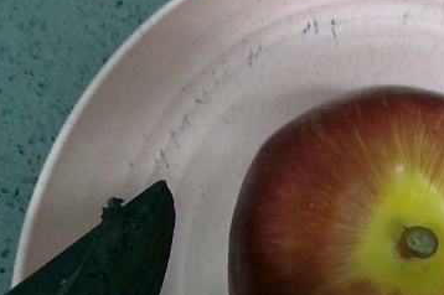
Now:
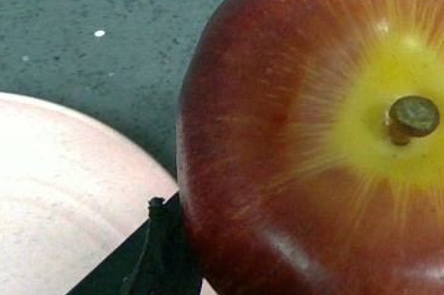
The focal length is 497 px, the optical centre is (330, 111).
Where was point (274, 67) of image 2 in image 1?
moved
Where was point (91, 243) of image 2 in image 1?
out of view
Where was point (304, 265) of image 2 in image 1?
moved
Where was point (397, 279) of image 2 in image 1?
moved
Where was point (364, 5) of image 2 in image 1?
moved
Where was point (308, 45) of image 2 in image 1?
moved
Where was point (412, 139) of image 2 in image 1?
moved
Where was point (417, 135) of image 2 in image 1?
moved
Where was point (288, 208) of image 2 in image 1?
moved
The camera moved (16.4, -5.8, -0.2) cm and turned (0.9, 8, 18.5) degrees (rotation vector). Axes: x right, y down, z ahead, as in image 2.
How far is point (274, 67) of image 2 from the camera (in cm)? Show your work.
Match in image 1: it moved, so can't triangulate
Estimated depth ≈ 7.6 cm
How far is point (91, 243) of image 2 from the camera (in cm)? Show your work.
Match in image 1: out of view, so can't triangulate
Estimated depth ≈ 19.2 cm
